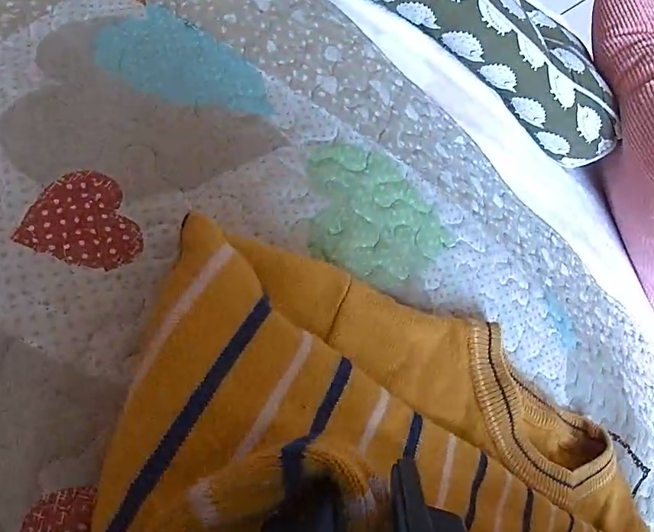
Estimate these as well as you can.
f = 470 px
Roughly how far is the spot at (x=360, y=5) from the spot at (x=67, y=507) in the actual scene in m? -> 0.372 meters
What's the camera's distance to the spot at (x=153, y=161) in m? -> 0.181 meters
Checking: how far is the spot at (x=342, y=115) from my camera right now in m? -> 0.253 meters
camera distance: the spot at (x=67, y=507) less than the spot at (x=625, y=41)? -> yes
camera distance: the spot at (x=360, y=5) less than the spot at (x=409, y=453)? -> no
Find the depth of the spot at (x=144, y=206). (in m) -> 0.171 meters
